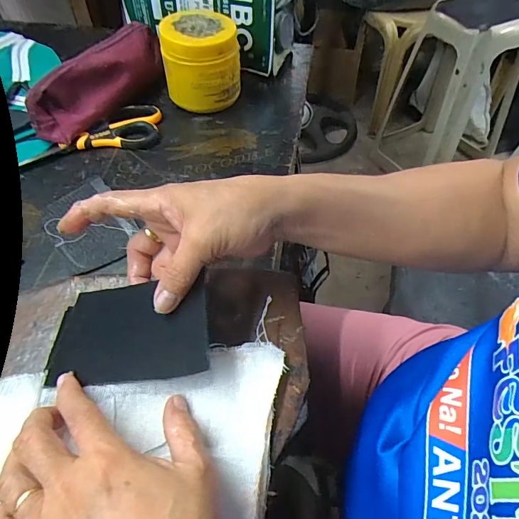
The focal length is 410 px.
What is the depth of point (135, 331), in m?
0.279
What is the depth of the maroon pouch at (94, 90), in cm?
50.9
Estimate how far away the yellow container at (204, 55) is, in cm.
51.6
